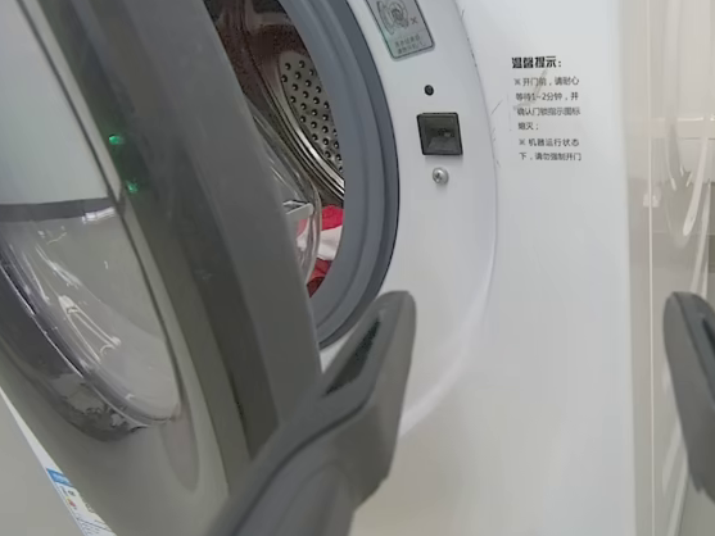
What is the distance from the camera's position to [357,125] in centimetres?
34.4

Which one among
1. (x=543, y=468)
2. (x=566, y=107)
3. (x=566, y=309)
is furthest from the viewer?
(x=543, y=468)

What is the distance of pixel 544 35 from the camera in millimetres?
252

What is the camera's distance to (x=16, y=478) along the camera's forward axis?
0.97 m

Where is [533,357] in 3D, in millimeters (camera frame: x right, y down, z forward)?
(93, 49, 331)

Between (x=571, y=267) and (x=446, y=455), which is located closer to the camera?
(x=571, y=267)

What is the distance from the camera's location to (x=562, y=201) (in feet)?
0.92

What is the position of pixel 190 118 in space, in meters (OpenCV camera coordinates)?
(-0.044, -0.041, 0.188)

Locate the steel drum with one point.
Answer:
(302, 107)

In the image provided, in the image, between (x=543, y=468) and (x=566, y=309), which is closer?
(x=566, y=309)

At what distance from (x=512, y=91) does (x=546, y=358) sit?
14.2 centimetres

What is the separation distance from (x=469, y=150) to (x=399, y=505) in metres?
0.27

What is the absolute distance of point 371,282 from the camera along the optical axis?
1.292 feet

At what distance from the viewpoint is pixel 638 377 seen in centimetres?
31.1

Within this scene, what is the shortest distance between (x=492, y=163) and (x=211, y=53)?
15.6 cm

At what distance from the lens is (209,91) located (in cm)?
19.5

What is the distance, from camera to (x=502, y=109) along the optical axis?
27.7 cm

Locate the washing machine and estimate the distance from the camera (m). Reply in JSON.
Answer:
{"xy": [520, 262], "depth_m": 0.308}

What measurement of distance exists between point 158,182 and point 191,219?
13mm
